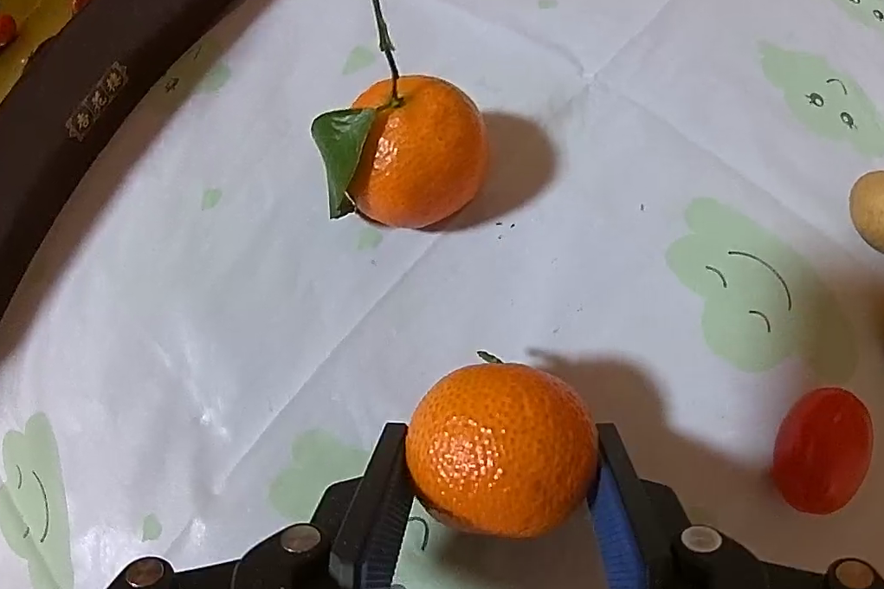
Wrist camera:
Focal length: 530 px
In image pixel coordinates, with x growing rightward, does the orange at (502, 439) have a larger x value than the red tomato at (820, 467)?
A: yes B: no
B
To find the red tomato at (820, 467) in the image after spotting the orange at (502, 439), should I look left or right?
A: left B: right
B
